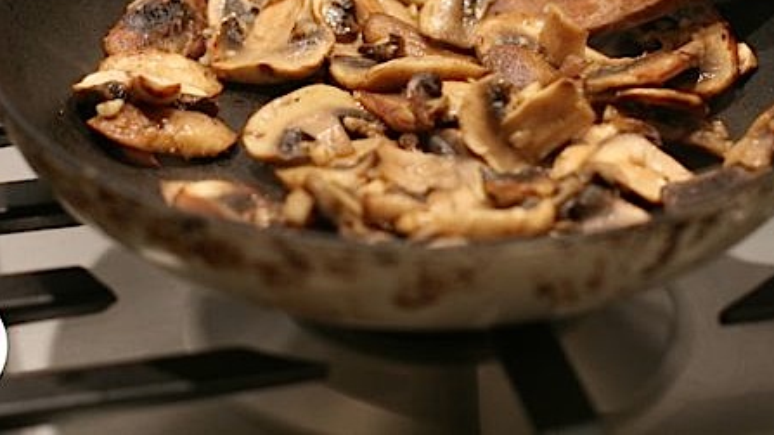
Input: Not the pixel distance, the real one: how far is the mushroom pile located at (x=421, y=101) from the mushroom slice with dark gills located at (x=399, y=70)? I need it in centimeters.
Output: Roughly 1.7 cm.
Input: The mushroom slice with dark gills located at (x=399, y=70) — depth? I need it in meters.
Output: Roughly 0.629 m.
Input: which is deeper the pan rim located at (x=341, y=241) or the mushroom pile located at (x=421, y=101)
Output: The mushroom pile.
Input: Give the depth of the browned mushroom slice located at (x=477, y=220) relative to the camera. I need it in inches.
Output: Roughly 21.2 in.
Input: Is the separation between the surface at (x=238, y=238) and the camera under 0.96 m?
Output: Yes.
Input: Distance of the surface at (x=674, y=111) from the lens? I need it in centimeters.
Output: Roughly 61.8 cm.
